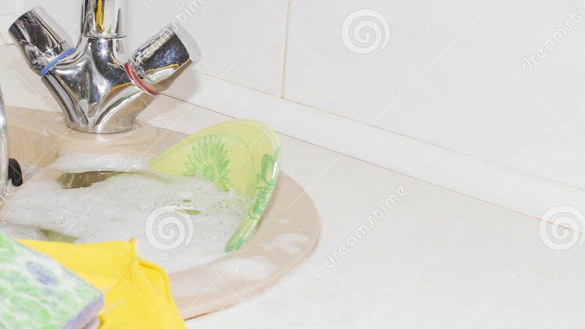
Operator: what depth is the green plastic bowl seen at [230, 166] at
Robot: 108.9 cm
